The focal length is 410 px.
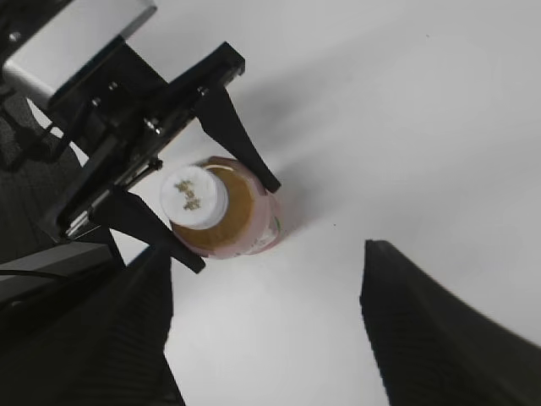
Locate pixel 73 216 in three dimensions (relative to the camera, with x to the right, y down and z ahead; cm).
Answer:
(-12.2, 1.8, 25.6)

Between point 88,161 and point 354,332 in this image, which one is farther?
point 354,332

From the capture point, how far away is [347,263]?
0.409 m

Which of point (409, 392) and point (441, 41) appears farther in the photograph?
point (441, 41)

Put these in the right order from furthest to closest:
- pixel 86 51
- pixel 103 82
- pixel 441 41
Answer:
1. pixel 441 41
2. pixel 103 82
3. pixel 86 51

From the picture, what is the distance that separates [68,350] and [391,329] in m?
0.068

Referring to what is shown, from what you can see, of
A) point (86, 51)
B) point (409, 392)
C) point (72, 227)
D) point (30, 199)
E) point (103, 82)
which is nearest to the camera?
point (409, 392)

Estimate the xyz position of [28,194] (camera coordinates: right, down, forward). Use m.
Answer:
(-0.764, 0.021, 1.310)

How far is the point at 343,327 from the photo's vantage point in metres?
0.399

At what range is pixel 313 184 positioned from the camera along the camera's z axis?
1.399 ft

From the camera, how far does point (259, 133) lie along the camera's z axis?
0.442 meters

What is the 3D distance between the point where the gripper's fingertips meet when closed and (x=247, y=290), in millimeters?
304

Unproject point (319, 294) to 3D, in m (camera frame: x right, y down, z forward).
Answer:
(0.046, 0.105, 0.406)

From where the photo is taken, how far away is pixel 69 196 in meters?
0.248

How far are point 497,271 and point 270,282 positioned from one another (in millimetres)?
215

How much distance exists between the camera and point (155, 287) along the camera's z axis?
10.4 cm

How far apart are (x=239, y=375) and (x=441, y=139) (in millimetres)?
306

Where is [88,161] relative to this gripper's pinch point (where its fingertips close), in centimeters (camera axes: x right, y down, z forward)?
(-10.7, -4.1, 12.5)

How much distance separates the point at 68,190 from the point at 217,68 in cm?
12.1

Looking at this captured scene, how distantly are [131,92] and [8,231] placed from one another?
1.305 m

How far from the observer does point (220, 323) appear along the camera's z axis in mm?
412

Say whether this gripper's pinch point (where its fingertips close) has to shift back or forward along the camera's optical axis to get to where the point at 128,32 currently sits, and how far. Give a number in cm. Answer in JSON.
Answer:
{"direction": "forward", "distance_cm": 8.0}

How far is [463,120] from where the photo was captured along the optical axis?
1.385ft

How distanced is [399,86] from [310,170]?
128 mm

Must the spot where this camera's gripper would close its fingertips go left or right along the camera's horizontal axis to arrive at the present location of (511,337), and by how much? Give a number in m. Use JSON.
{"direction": "right", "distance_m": 0.044}

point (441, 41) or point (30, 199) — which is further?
point (30, 199)

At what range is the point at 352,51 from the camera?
44.8cm
